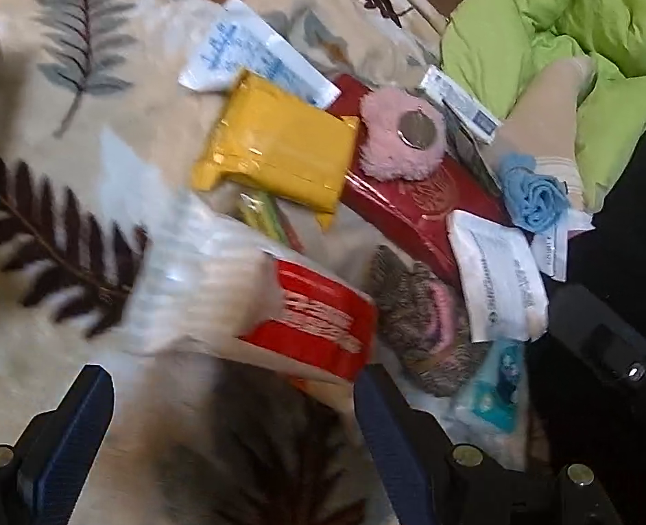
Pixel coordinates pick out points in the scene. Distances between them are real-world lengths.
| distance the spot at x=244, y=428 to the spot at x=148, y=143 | 151 millimetres |
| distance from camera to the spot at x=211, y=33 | 209 millimetres |
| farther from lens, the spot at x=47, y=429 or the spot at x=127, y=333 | the spot at x=127, y=333 |
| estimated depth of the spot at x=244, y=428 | 174 millimetres |
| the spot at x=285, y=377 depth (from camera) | 195 millimetres |
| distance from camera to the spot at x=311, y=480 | 183 millimetres |
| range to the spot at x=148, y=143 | 201 millimetres |
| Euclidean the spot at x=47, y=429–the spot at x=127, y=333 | 80 millimetres |
